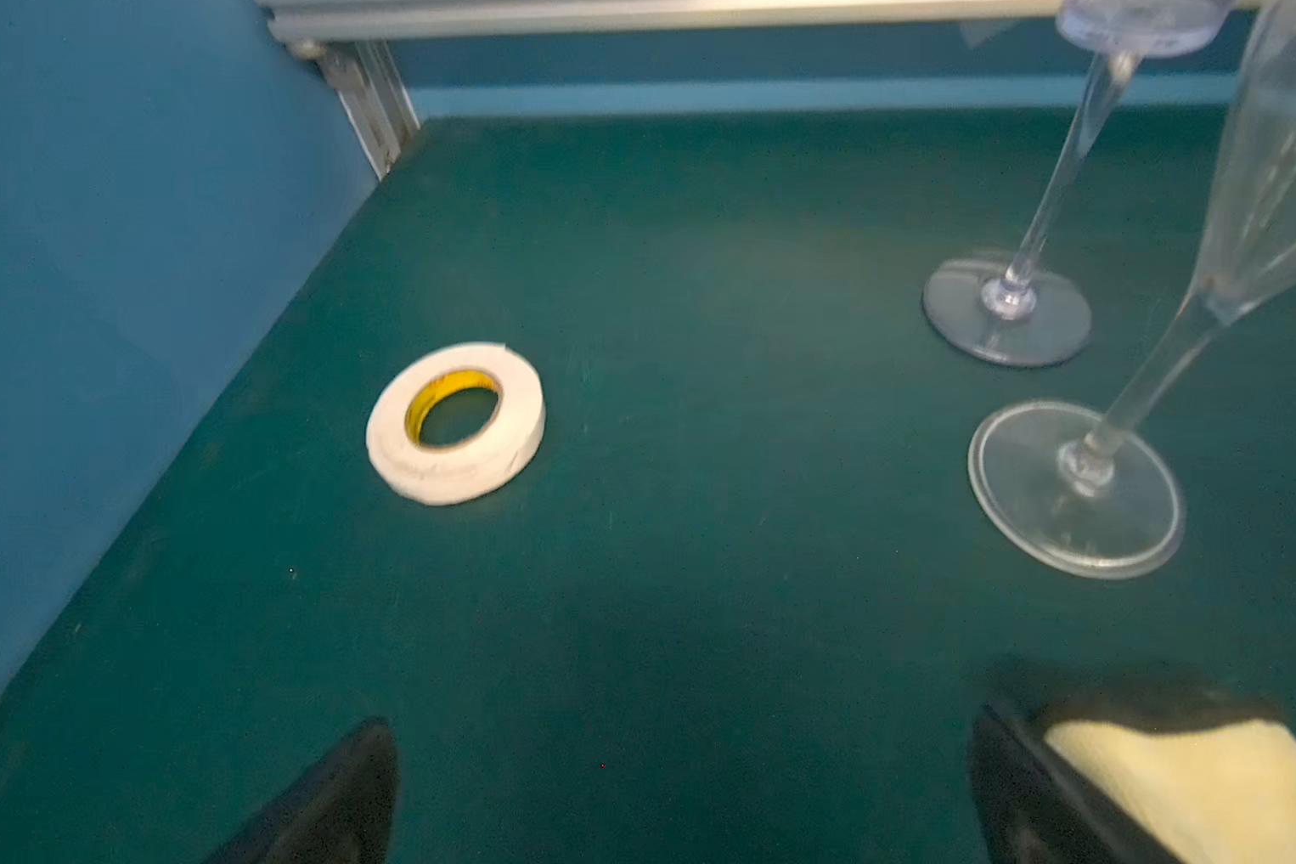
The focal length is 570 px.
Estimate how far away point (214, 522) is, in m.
0.23
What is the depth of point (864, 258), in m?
0.29
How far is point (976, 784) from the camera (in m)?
0.12
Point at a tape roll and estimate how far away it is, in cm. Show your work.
Location: (441, 476)
Opposite edges: (367, 446), (543, 402)
Size in pixels = √((543 − 367)² + (446 − 402)²) = 181 px
Physical size ≈ 7.3 cm
Depth = focal length × physical size ÷ size in pixels = 570 × 7.3 ÷ 181 = 23.0 cm
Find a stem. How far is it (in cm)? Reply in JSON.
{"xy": [1006, 296], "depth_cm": 26.4}
